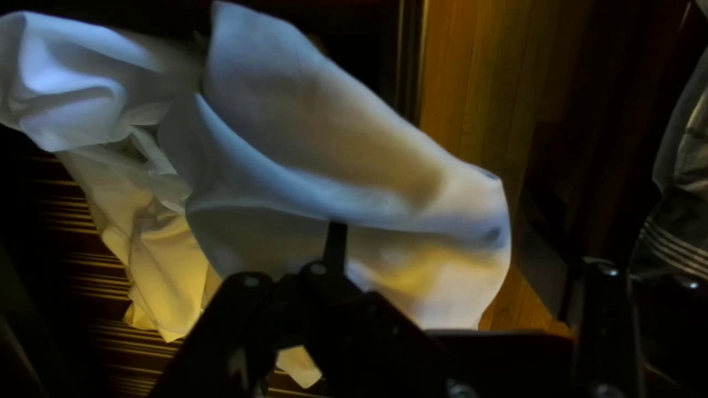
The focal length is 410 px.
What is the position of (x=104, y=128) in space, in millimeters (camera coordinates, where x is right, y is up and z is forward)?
(-124, 36, 200)

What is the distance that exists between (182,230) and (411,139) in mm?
186

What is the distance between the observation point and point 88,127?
0.20 m

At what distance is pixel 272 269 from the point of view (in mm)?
166

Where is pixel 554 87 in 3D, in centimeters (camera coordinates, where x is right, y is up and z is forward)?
(52.2, 30.1, 107.5)

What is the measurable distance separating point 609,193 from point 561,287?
25.85 inches

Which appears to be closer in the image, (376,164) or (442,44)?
(376,164)

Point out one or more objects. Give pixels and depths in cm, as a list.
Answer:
- white cloth (332, 160): 14.7 cm

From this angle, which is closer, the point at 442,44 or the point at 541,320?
the point at 442,44

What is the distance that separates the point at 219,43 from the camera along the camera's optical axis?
5.66 inches

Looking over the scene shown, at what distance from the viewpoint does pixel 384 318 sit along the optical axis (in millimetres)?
92

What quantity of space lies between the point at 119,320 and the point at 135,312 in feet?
0.19

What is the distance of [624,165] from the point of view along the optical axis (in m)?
0.64

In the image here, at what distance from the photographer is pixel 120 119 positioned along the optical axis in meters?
0.20

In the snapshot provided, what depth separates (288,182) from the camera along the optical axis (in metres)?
0.15

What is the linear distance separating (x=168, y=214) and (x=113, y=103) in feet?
0.30

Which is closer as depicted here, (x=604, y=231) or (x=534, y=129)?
(x=604, y=231)

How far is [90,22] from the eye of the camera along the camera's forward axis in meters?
0.17
